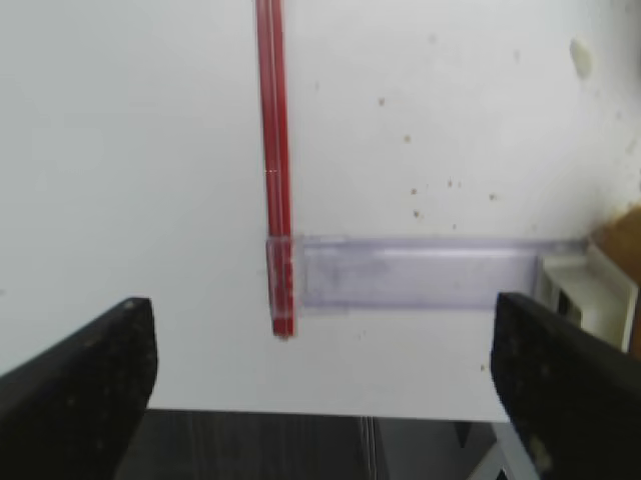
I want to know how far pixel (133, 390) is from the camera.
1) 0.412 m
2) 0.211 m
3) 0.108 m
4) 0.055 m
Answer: 3
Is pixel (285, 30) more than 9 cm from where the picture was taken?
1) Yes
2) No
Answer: 1
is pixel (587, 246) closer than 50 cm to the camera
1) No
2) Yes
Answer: 2
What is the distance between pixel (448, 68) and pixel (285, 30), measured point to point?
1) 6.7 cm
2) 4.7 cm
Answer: 1
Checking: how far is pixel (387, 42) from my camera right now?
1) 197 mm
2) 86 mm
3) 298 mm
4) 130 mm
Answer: 1
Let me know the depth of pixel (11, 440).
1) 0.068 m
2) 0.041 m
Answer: 1
